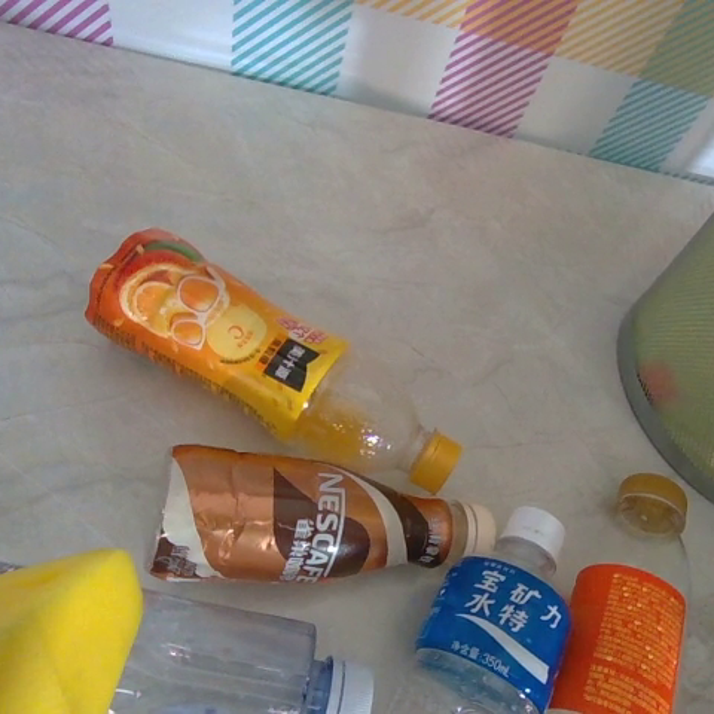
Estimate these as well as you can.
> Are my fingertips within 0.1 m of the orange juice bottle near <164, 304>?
No
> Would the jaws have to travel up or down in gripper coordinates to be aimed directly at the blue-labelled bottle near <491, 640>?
Down
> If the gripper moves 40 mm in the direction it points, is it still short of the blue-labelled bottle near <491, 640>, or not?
Yes
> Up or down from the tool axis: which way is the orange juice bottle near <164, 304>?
Down
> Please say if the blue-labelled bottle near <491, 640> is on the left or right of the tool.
Right
